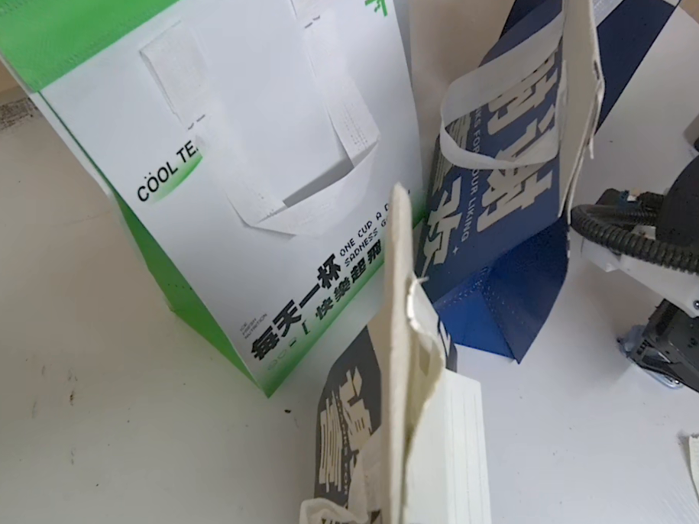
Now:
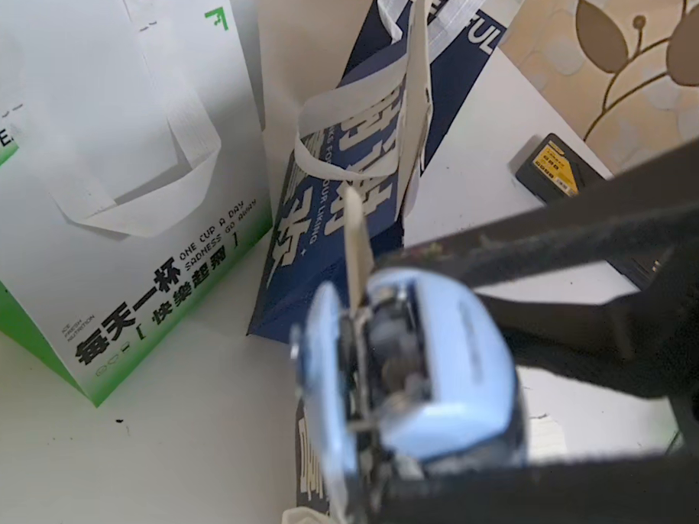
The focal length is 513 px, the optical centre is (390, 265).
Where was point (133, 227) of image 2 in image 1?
[300, 227]
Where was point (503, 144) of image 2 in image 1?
[680, 110]
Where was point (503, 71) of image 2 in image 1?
[681, 23]
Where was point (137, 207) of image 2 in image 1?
[304, 208]
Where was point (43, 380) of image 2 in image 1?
[222, 371]
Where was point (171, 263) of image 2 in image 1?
[332, 259]
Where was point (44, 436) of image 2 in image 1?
[224, 422]
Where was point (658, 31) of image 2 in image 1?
out of view
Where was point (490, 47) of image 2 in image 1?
out of view
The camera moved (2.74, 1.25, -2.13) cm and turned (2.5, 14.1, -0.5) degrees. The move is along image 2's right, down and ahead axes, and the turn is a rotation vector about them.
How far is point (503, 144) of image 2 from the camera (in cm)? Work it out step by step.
In image 1: (680, 110)
Lens distortion: small, but non-square pixels can throw off triangulation
Estimated depth ~ 66.4 cm
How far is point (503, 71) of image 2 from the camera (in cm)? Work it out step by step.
In image 1: (681, 23)
Lens distortion: small, but non-square pixels can throw off triangulation
Estimated depth ~ 74.1 cm
